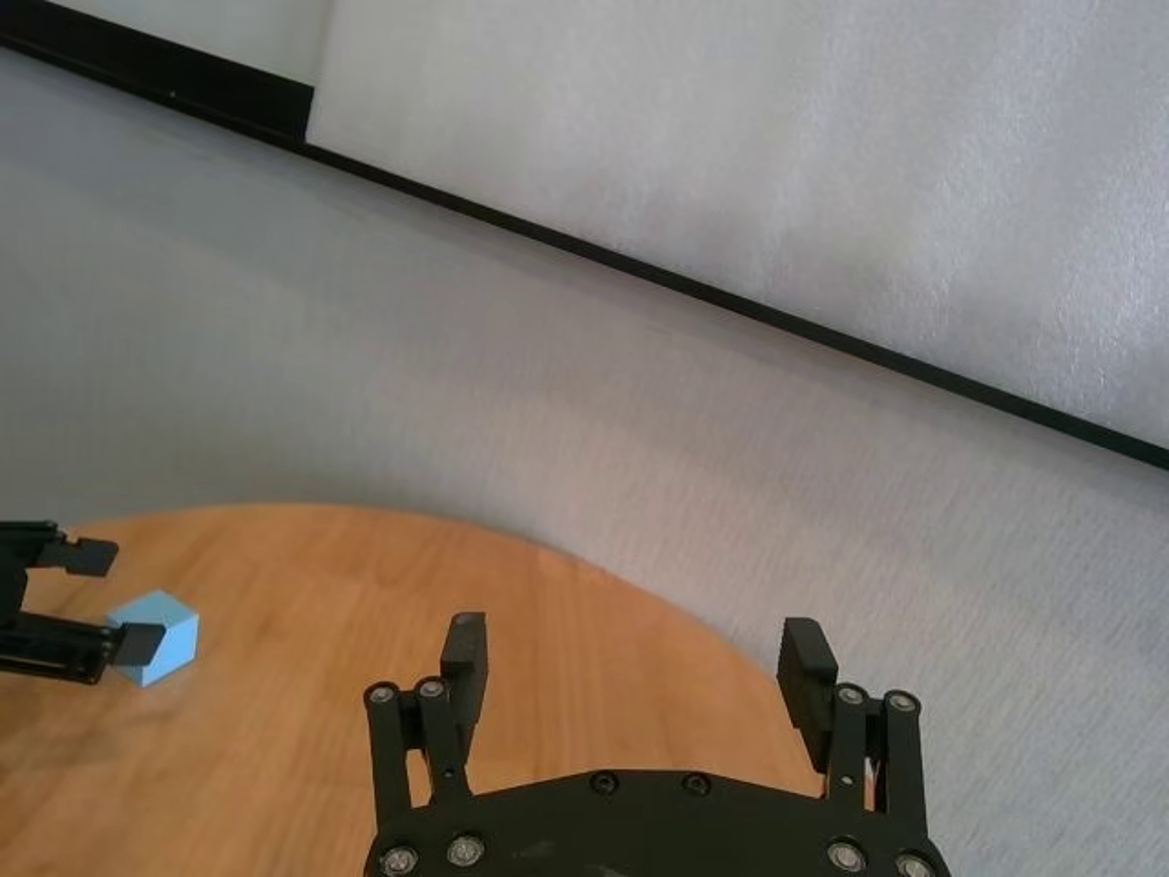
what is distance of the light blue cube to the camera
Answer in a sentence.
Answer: Looking through the camera, the light blue cube is about 14.6 in away.
